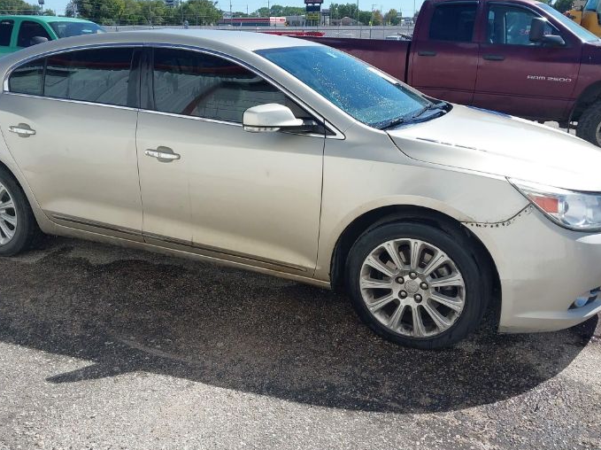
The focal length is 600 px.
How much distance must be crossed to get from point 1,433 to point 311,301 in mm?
1949

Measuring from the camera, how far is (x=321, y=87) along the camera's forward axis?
3572 millimetres

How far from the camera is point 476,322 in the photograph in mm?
3173

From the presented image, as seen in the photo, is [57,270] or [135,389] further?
[57,270]

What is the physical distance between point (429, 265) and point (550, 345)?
2.97ft

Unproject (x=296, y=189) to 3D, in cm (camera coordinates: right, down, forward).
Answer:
(-2, -20, 334)

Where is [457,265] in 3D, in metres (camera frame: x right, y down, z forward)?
(0.80, 0.20, 3.11)

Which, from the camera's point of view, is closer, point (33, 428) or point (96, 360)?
point (33, 428)

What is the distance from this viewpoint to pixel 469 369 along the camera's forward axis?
3.17m

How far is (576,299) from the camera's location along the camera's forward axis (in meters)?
3.09

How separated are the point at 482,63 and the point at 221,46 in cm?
532

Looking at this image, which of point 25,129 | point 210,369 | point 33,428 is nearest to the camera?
point 33,428

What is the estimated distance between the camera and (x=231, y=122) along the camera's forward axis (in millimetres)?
3518

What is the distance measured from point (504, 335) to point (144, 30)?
118 inches

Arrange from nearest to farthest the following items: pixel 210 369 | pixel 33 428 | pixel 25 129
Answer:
1. pixel 33 428
2. pixel 210 369
3. pixel 25 129

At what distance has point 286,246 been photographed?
11.4 ft

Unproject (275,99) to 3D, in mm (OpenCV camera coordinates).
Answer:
(-143, -724, 3452)

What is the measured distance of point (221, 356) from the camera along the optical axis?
323 cm

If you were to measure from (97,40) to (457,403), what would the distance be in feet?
10.4

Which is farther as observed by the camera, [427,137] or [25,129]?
[25,129]

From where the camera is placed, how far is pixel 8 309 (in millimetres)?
3689

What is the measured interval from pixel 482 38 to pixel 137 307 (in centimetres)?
625

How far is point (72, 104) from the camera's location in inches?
155
